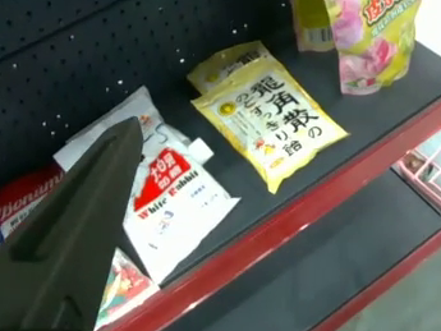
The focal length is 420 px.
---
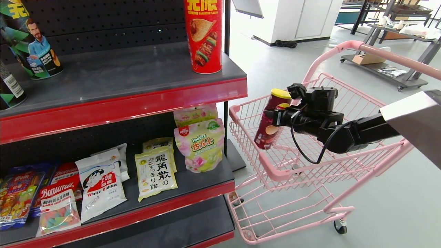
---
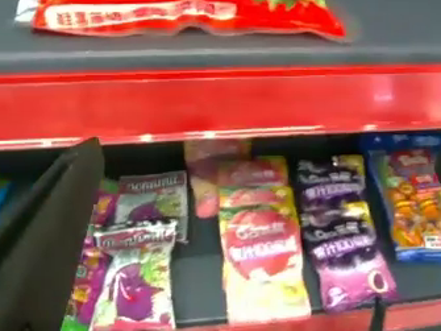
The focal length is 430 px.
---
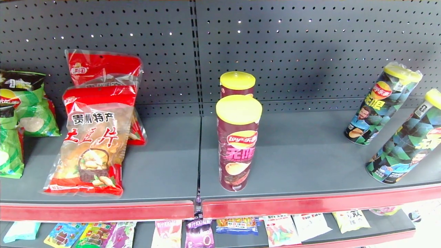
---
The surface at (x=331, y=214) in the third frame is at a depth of 656mm.
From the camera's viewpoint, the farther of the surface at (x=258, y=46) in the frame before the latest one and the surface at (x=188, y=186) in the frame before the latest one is the surface at (x=188, y=186) in the frame before the latest one.
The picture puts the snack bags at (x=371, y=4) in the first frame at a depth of 502mm.
